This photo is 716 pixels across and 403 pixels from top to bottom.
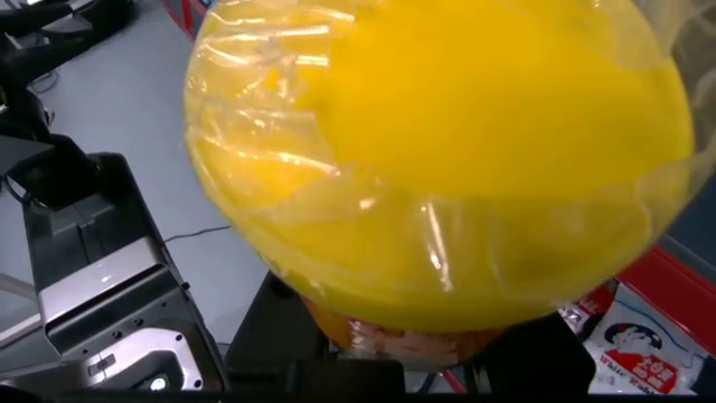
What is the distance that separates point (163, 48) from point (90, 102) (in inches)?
17.20

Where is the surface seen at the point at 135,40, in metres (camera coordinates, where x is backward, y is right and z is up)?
(-1.900, -1.145, 0.844)

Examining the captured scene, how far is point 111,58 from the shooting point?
1854mm

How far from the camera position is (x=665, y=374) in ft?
1.748

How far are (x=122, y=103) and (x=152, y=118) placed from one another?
0.202 metres

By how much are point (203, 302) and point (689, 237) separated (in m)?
1.305

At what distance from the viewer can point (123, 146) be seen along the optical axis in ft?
5.254

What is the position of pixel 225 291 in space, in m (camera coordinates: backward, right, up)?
(-1.275, -0.453, -0.309)

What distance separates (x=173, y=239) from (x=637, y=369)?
1398 millimetres

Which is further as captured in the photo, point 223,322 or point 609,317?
point 223,322

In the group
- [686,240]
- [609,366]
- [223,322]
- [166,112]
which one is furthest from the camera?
[166,112]

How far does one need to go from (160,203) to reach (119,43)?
3.478 ft

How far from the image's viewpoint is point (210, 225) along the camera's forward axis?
4.577 feet

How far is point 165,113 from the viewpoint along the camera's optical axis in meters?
1.663

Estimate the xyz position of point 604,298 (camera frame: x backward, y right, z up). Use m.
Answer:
(-0.592, 0.404, -0.155)

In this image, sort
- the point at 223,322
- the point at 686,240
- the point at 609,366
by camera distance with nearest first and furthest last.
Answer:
the point at 686,240 < the point at 609,366 < the point at 223,322

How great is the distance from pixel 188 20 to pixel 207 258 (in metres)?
1.109

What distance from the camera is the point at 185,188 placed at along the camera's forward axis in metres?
1.476

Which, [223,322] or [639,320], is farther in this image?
[223,322]

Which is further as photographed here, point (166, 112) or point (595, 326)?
point (166, 112)

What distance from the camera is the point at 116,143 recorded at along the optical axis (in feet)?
5.288

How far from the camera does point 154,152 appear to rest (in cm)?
156.5

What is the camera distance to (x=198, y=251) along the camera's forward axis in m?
1.357
